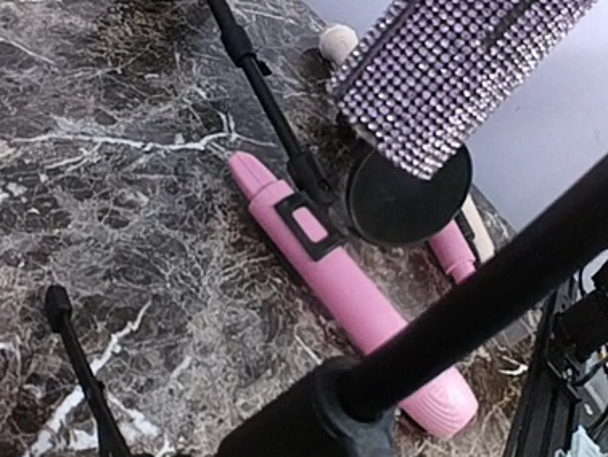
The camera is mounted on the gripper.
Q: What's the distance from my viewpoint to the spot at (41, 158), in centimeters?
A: 29.1 cm
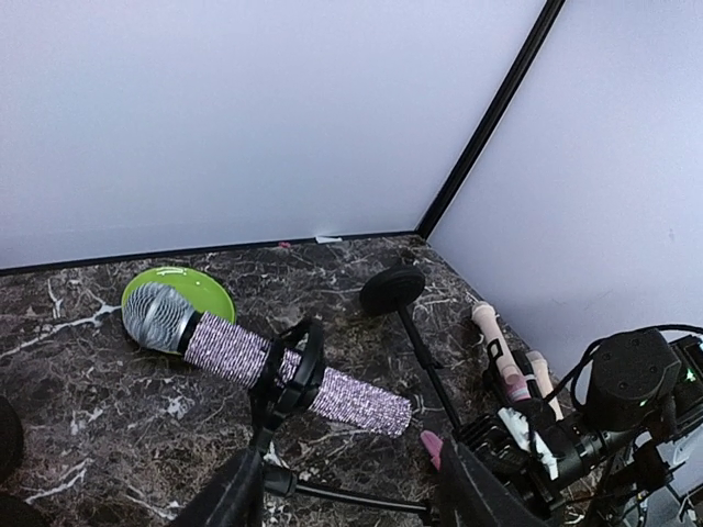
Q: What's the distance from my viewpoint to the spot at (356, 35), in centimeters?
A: 50.1 cm
